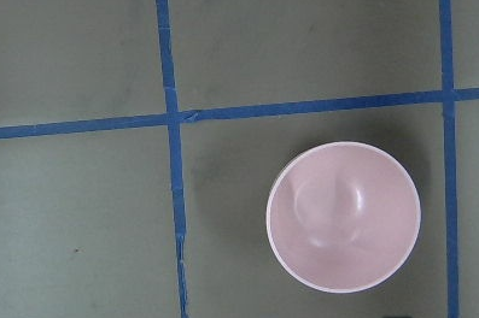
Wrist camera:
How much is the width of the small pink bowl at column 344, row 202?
Roughly 119 millimetres.
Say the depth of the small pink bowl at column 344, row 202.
Roughly 486 millimetres.
